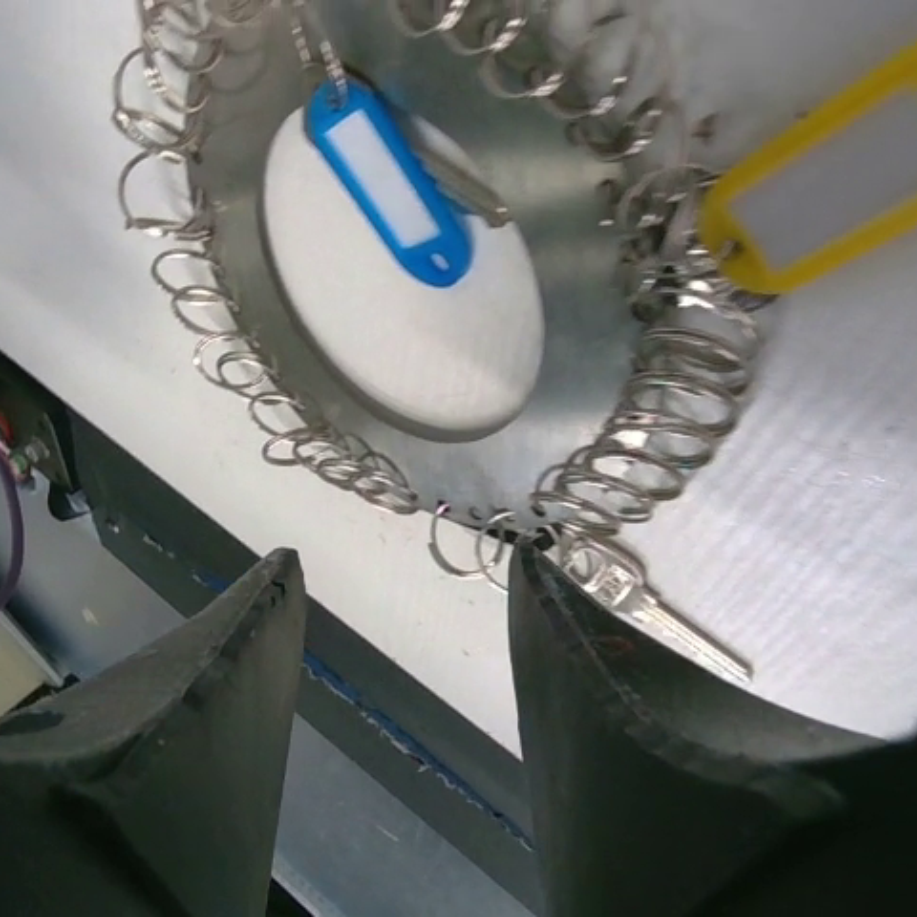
Query: Which side should I shove the yellow tag at [914, 142] from, left or right, so it slides out of the frame across the closer side edge?
Result: left
Query: If the arm picks up objects in order from the right of the image to the left, which does it grab first, the blue tag at [358, 138] or the yellow tag at [914, 142]?
Result: the yellow tag
Query: Making a collage where they overlap and the real depth order is kept, which of the yellow tag at [914, 142] or the blue tag at [358, 138] goes in front?
Result: the yellow tag
